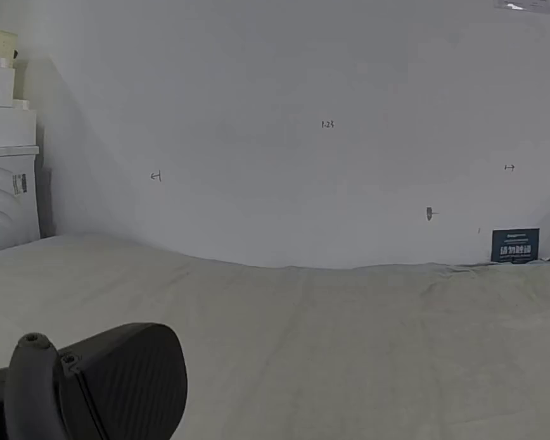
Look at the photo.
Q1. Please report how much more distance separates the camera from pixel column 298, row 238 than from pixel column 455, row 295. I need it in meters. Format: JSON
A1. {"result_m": 0.381}

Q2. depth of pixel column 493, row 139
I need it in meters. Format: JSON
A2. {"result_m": 0.984}

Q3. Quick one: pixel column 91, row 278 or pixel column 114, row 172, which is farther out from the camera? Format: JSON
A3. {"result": "pixel column 114, row 172"}

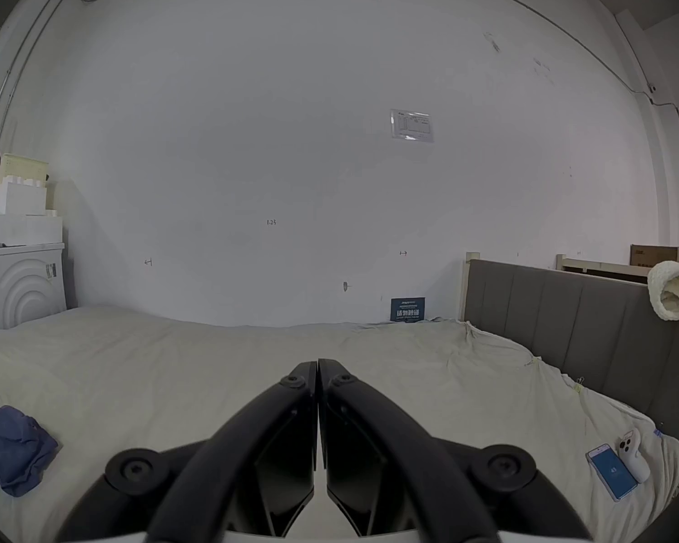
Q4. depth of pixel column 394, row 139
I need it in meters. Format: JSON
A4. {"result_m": 1.123}

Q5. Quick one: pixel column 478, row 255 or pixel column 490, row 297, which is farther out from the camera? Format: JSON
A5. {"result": "pixel column 478, row 255"}

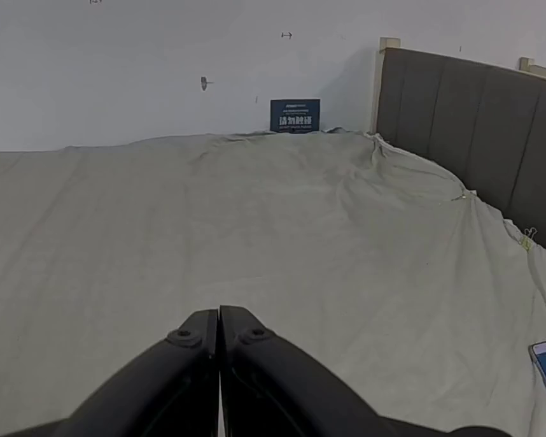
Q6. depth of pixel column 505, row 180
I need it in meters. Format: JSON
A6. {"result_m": 0.647}

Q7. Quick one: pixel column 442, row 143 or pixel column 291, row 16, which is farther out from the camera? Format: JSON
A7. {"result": "pixel column 291, row 16"}

